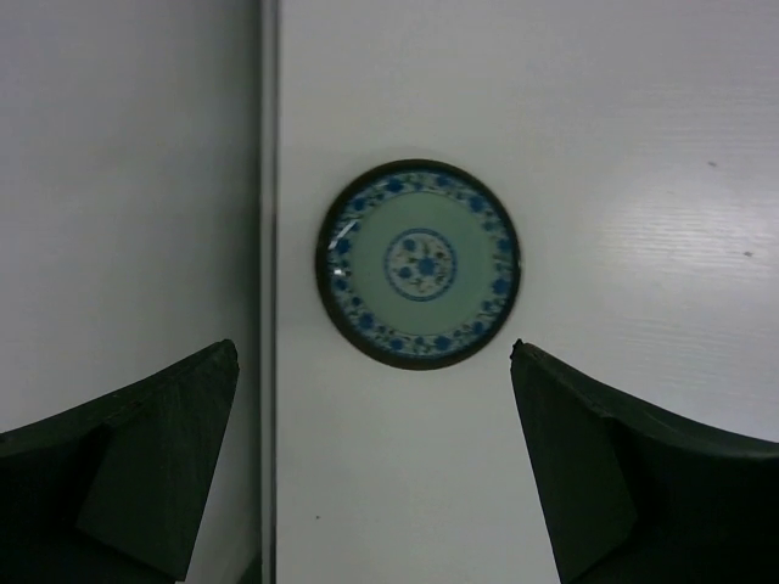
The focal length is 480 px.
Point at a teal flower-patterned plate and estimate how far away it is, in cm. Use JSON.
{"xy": [418, 246], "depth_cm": 35.1}
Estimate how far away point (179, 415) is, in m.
0.109
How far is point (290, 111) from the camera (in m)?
0.361
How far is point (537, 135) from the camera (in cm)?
32.2
